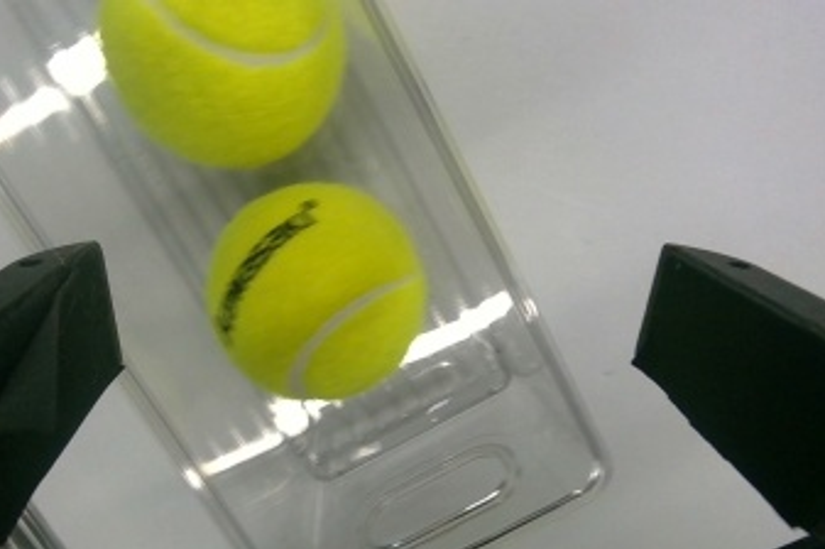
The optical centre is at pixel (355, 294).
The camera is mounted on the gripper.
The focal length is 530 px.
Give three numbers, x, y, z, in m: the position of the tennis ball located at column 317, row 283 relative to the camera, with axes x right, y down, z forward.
-0.010, -0.003, 0.134
